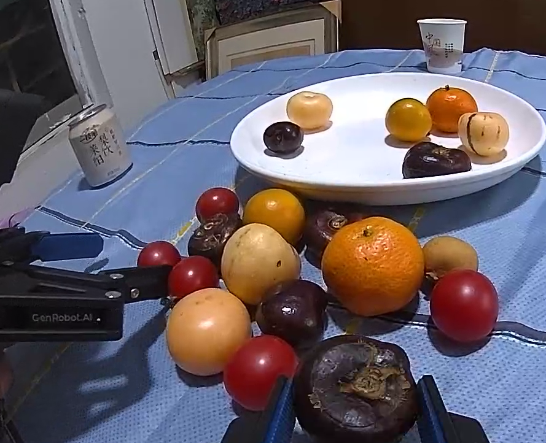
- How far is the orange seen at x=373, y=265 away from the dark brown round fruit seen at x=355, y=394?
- 63 mm
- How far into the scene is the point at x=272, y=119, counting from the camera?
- 365 mm
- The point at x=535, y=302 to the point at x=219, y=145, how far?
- 353 mm
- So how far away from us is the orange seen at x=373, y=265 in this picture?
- 152 mm
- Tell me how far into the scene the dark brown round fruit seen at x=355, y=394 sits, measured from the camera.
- 101 mm
